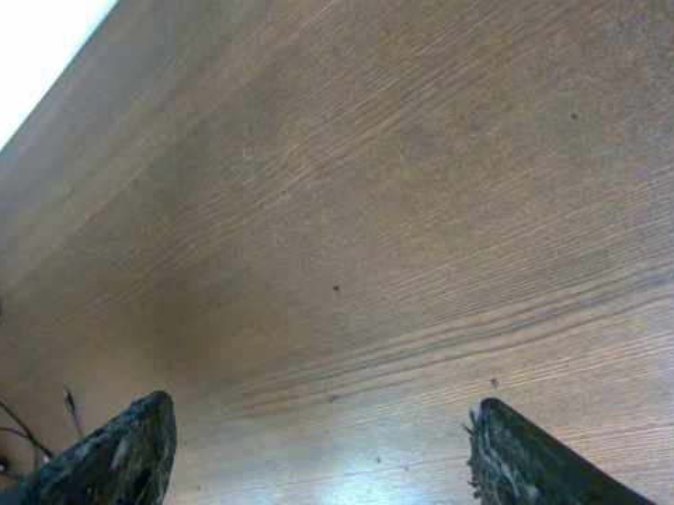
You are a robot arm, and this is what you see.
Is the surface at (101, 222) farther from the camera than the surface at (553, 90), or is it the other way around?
The surface at (101, 222)
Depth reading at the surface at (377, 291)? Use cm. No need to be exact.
Approximately 36 cm
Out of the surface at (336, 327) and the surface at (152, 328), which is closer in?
The surface at (336, 327)
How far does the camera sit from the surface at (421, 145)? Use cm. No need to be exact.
Approximately 32 cm
